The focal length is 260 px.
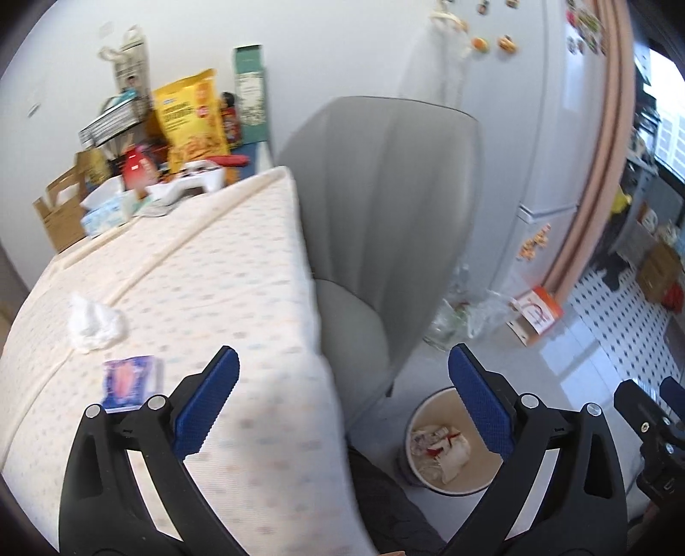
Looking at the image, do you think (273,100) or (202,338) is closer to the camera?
(202,338)

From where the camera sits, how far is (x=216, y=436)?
0.519ft

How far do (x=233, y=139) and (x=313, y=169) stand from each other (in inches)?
14.82

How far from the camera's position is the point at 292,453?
153 mm

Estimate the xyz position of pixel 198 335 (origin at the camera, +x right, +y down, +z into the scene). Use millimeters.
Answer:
(-143, 61, 230)

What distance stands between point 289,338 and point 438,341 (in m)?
0.888

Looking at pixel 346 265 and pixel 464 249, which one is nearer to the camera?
pixel 464 249

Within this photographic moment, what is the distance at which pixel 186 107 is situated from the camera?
52.8cm

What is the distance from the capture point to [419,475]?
362 millimetres

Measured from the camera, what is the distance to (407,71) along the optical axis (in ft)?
2.560

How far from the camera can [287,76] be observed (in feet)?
2.337

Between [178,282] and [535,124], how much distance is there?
3.099 feet

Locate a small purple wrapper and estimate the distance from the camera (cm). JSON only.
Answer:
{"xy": [130, 382], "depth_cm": 16.1}

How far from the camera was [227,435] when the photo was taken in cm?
15.9

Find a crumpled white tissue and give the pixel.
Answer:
[95, 324]

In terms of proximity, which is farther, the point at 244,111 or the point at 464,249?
the point at 244,111

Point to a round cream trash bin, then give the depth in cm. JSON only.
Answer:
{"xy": [445, 445], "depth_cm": 55.8}

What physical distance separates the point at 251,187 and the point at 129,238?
26.3cm

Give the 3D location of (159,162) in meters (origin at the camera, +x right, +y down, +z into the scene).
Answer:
(-0.613, -0.373, 0.668)

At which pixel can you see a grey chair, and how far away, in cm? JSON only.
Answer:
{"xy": [385, 205], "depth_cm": 50.3}

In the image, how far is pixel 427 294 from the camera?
1.321ft
